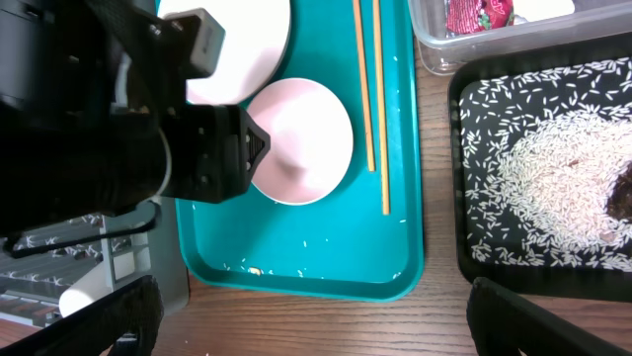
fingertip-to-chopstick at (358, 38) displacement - Right: 1.7 inches, up: 2.5 inches and forward: 10.7 inches.
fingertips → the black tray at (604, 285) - 11.4 inches.
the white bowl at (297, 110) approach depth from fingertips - 10.5 inches.
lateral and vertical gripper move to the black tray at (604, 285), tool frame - Right: 9.2 inches and down: 4.5 inches.
